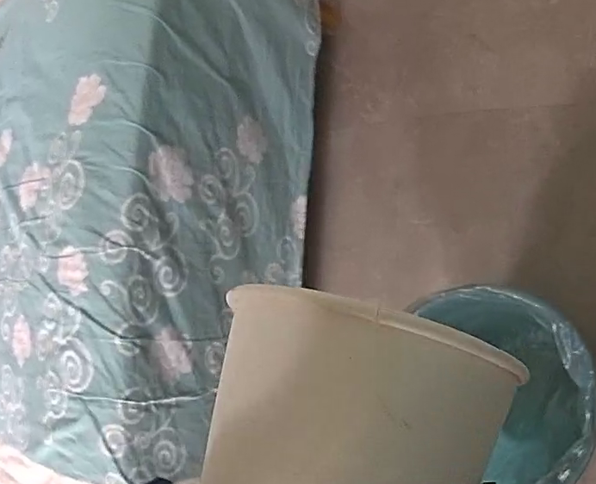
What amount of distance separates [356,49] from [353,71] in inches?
1.98

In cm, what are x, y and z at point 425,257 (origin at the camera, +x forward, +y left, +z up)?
(82.6, -20.1, -2.2)

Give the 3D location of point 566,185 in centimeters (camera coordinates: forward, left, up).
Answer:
(71.9, -39.4, 10.2)

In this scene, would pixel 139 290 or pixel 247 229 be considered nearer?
pixel 139 290

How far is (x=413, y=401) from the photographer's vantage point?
3.40 inches

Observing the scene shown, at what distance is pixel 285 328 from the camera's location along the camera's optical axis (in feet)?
0.315

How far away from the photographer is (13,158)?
730 mm

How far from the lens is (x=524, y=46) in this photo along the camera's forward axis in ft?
2.587

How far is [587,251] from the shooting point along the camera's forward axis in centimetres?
68.5

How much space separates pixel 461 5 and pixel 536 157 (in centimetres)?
32.9

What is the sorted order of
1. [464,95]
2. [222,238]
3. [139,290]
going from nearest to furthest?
[139,290], [222,238], [464,95]

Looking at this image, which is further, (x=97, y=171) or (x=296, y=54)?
(x=296, y=54)

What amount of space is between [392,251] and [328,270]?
12.2 cm

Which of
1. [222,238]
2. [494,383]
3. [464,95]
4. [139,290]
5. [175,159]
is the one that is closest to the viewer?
[494,383]

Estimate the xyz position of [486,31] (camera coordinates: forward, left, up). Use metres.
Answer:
(0.831, -0.312, 0.382)

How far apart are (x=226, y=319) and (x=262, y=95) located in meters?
0.335

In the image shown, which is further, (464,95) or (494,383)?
(464,95)

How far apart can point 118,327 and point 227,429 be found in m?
0.495

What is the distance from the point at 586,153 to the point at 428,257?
30.3cm

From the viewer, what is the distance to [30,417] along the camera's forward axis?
60.9 centimetres

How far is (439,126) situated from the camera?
0.849 meters

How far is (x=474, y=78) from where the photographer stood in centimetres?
83.0

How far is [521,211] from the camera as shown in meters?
0.752
